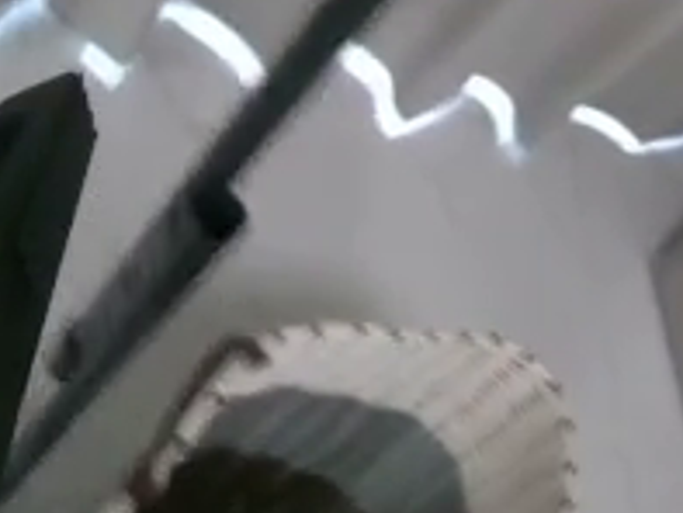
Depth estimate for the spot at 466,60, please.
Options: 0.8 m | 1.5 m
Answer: 1.5 m
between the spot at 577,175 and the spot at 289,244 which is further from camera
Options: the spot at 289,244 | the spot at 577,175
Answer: the spot at 577,175
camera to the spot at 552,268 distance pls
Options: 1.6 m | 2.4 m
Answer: 1.6 m
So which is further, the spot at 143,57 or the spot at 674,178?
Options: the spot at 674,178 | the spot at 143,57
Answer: the spot at 674,178
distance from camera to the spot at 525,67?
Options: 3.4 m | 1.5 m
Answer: 1.5 m
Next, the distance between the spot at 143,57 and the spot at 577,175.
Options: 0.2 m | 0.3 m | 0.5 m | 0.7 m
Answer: 0.7 m
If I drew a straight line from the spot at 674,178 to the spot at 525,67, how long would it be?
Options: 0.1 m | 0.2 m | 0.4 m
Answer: 0.4 m
